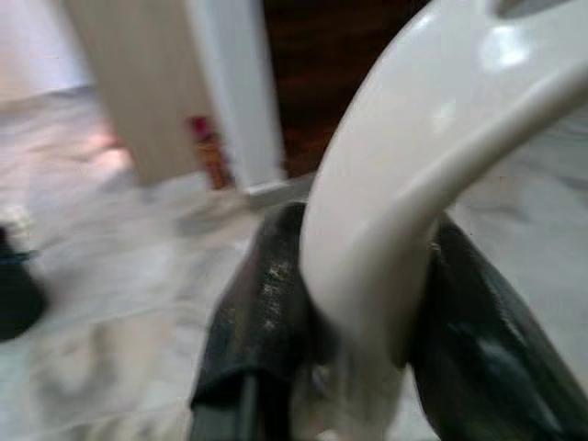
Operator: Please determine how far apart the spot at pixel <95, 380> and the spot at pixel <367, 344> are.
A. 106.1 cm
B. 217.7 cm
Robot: A. 106.1 cm
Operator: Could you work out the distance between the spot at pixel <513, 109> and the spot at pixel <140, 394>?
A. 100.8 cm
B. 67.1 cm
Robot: A. 100.8 cm
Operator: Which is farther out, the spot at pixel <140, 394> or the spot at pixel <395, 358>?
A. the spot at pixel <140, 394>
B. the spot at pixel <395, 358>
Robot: A. the spot at pixel <140, 394>
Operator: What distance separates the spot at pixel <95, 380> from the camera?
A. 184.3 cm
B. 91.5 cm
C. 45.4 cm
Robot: B. 91.5 cm
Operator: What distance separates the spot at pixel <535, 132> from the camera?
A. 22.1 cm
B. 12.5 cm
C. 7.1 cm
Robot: C. 7.1 cm
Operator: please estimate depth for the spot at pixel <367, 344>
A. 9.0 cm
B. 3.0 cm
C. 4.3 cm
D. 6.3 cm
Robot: D. 6.3 cm
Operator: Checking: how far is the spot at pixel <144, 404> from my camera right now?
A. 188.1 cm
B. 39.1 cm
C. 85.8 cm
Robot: C. 85.8 cm
